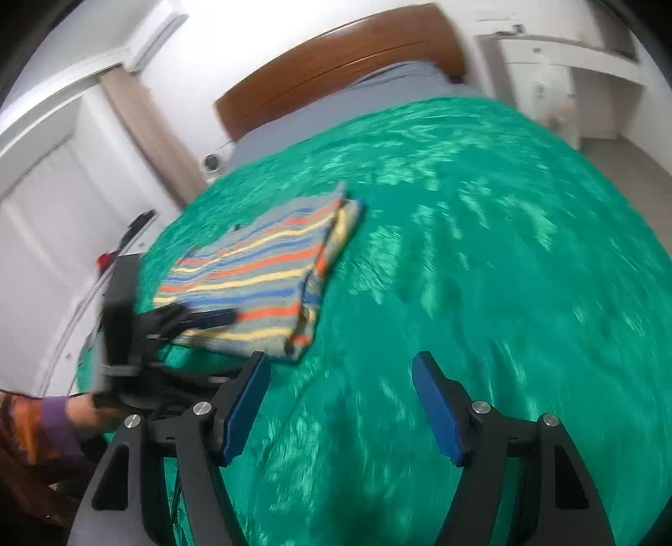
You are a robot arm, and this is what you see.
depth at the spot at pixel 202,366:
25.8 cm
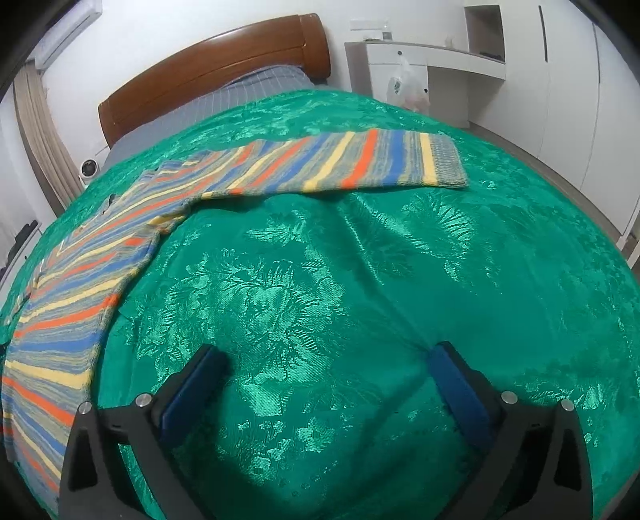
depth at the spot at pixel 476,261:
10.9 cm
